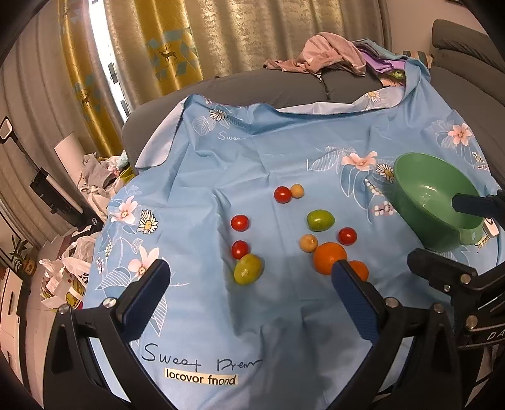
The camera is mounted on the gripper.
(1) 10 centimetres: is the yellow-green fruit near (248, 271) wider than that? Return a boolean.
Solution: false
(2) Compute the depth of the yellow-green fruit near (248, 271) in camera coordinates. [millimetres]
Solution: approximately 241 millimetres
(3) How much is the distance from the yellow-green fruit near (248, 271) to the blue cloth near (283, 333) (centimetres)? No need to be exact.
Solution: approximately 10 centimetres
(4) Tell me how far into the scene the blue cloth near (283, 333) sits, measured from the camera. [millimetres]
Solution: approximately 171 millimetres
